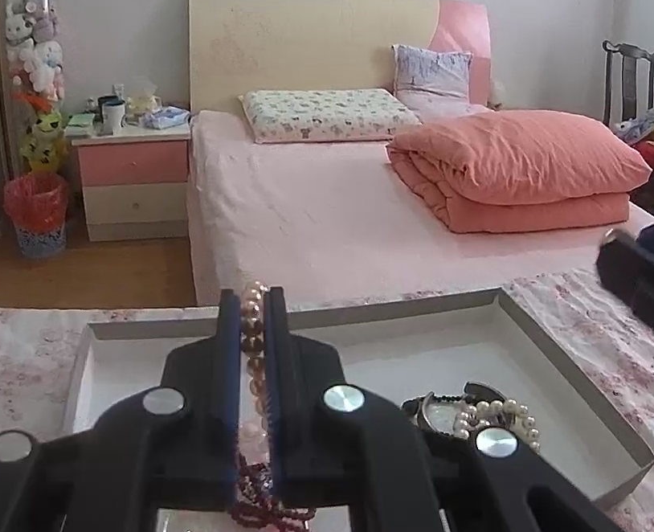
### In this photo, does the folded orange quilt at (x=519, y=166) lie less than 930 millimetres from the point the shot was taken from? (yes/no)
no

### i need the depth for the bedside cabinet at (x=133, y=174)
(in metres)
Roughly 1.781 metres.

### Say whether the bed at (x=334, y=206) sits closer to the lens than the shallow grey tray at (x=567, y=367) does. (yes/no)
no

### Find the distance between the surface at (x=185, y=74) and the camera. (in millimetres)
Depth: 1982 millimetres.

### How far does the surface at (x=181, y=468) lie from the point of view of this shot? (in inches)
Maybe 2.9 inches.

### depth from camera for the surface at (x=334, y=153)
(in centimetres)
Its depth is about 166.2 centimetres.

